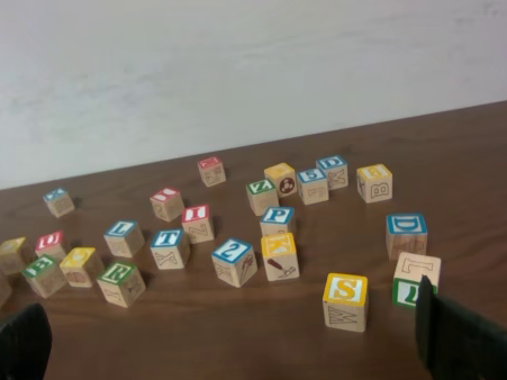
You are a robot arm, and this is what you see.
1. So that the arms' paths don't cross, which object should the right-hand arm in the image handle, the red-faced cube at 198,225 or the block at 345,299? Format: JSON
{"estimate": "the block"}
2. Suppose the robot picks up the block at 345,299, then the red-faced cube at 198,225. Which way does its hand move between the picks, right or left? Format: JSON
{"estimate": "left"}
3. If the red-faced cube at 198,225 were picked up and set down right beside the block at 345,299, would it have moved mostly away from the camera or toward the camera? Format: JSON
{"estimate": "toward the camera"}
